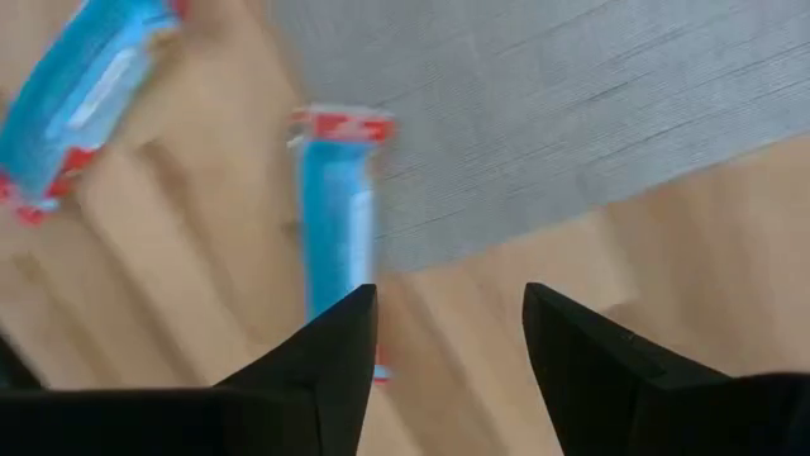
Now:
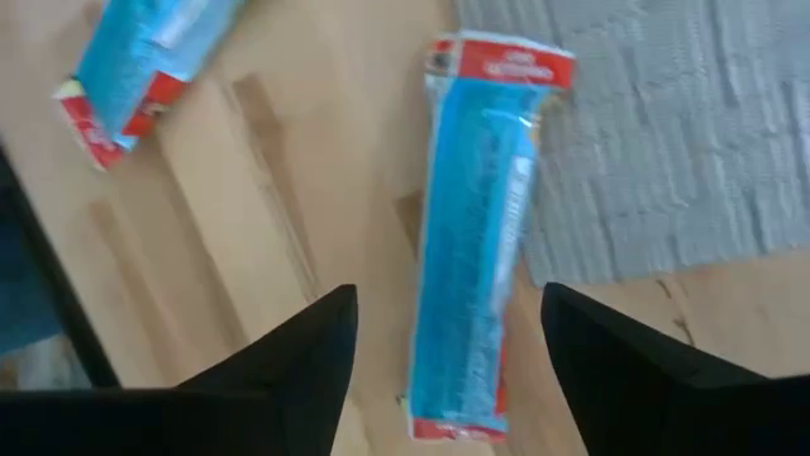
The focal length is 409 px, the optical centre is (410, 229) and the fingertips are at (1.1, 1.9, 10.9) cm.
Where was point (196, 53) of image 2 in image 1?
[103, 128]
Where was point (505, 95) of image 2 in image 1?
[346, 149]
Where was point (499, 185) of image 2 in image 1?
[349, 212]
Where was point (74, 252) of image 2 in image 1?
[2, 301]
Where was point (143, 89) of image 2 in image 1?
[58, 161]
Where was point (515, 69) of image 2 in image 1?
[351, 130]
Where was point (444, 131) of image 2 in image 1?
[308, 175]
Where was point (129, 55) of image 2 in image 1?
[43, 135]
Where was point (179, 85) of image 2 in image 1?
[90, 154]
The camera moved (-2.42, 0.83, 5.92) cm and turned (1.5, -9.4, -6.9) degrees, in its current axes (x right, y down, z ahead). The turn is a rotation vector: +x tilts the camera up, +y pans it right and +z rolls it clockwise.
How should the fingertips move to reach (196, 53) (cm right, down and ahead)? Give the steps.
Match in image 1: (103, 128)
Lens distortion: small
With the camera's turn undone = (103, 128) rotated by (-1.5, 9.4, 6.9) degrees = (210, 120)
Shift in y = 120 - 53 = 67 px
Pixels from centre = 120 - 229 = -109 px
Depth = (focal length * move down - pixels from centre * move ahead) / shift = (409 * 0.83 - (-109) * 5.92) / 67 = (339.47 - (-645.28)) / 67 = 984.75 / 67 = 14.7 cm
Right of the camera = (x - centre x) * depth / focal length = (196 - 410) * 14.7 / 409 = -7.7 cm
Down from the camera = (y - centre y) * depth / focal length = (53 - 229) * 14.7 / 409 = -6.3 cm
From the fingertips = (right, down, depth) - fingertips = (-7.7, -6.3, 14.7) - (1.1, 1.9, 10.9) = (-8.8, -8.2, 3.8) cm
Between the fingers? no
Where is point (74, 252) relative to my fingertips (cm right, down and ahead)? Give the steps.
Match in image 1: (2, 301)
Lens distortion: small
With the camera's turn undone = (2, 301) rotated by (-1.5, 9.4, 6.9) degrees = (112, 262)
Shift in x = 112 - 74 = 38 px
Pixels from centre = 112 - 410 = -298 px
Depth = (focal length * move right - pixels from centre * move ahead) / shift = (409 * (-2.42) - (-298) * 5.92) / 38 = (-989.78 - (-1764.16)) / 38 = 774.38 / 38 = 20.4 cm
Right of the camera ~ -17.1 cm
Down from the camera ~ 1.1 cm
From the fingertips = (right, down, depth) - fingertips = (-17.1, 1.1, 20.4) - (1.1, 1.9, 10.9) = (-18.2, -0.8, 9.5) cm
Between the fingers? no
